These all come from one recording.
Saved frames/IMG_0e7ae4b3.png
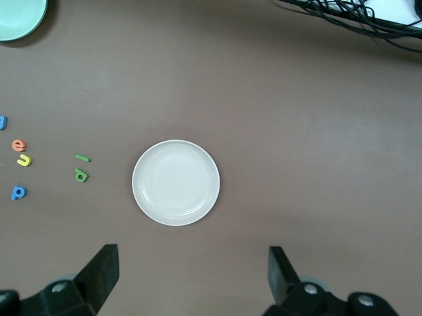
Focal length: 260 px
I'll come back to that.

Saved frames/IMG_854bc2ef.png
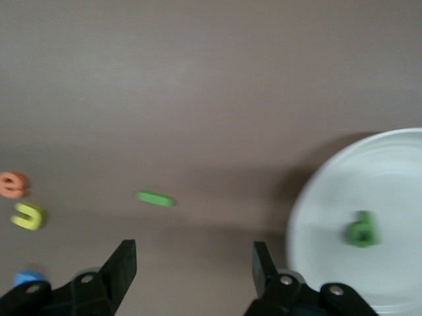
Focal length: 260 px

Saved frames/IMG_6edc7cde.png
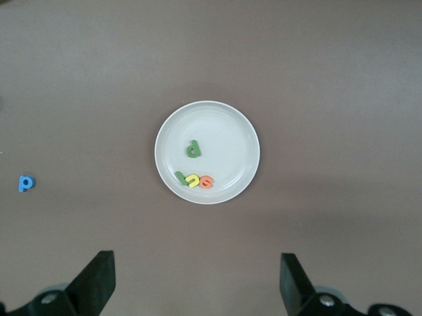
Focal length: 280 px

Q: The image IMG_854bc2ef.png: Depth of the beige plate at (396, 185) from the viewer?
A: Approx. 23 cm
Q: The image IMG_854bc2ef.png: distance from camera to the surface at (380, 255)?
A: Approx. 24 cm
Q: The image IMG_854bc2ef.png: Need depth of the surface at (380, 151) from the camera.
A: Approx. 22 cm
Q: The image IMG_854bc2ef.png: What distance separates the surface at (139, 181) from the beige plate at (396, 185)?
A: Approx. 24 cm
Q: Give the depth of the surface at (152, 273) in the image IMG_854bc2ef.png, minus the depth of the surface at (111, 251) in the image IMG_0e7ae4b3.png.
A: 12 cm
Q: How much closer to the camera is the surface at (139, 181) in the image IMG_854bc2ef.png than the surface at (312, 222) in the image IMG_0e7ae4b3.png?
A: 38 cm
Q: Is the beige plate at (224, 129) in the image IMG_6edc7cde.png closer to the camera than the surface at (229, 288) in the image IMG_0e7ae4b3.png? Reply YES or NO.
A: YES
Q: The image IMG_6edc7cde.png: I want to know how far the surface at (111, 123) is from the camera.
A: Approx. 55 cm
